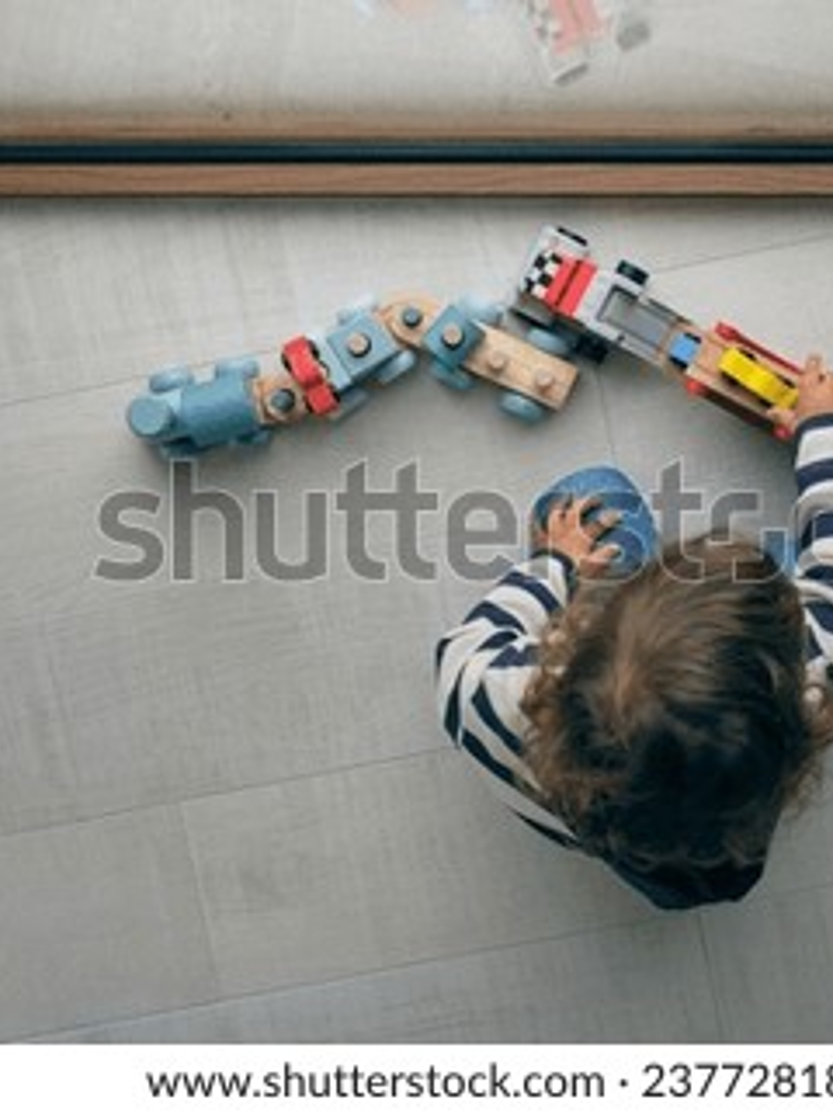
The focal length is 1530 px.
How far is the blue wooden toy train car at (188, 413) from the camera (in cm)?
117.8
